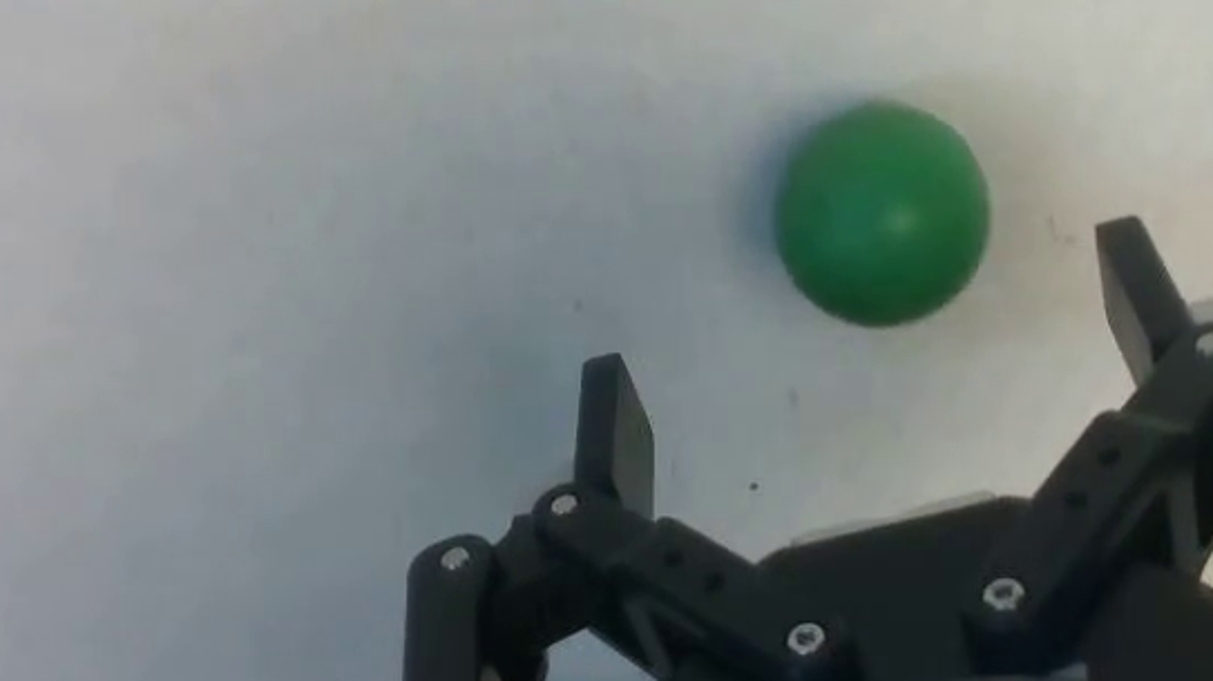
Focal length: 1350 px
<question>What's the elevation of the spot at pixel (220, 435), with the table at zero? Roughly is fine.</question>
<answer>around 0 centimeters</answer>
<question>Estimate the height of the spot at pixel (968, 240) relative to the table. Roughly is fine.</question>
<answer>around 4 centimeters</answer>
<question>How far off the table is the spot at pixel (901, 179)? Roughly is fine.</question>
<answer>around 4 centimeters</answer>
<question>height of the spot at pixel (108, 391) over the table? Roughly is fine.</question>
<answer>around 0 centimeters</answer>
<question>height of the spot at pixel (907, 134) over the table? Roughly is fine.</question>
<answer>around 3 centimeters</answer>
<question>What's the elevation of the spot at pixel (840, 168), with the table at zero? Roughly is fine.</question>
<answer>around 3 centimeters</answer>
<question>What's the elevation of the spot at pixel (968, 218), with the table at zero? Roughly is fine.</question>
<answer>around 4 centimeters</answer>
